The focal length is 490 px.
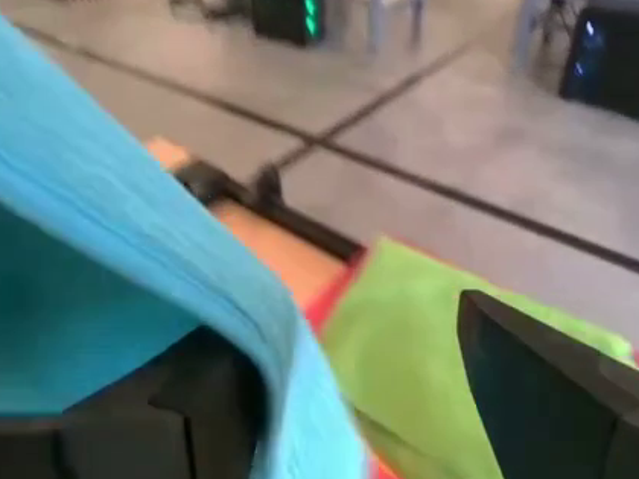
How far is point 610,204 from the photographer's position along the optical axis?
6.171 ft

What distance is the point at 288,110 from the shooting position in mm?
2499

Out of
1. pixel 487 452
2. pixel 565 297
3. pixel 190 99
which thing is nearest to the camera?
pixel 487 452

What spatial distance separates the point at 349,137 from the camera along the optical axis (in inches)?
90.34

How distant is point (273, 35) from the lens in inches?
127.49

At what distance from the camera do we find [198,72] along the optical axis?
9.398 feet

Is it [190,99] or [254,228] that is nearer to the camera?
[254,228]

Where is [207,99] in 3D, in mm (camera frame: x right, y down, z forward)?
(-593, -744, 2609)

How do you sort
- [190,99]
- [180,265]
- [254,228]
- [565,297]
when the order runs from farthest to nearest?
[190,99], [565,297], [254,228], [180,265]

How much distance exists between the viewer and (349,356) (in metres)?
0.36

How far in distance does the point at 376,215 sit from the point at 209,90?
4.522 ft

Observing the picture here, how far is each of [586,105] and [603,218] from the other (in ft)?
3.05

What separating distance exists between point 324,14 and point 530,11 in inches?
48.11

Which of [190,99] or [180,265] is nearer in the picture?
[180,265]

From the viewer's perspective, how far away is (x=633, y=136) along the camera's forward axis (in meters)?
2.23

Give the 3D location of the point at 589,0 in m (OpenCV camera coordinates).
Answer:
(1.276, -1.127, 2.256)

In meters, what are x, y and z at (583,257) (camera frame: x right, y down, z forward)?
(0.917, 0.063, 1.686)

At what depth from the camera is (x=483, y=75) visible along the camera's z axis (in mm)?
2770

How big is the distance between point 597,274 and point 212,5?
126.39 inches

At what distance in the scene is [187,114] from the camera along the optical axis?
2500 mm

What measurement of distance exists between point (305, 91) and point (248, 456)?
2.71 metres

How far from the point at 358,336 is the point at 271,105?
2319mm

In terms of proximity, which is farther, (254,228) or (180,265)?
(254,228)
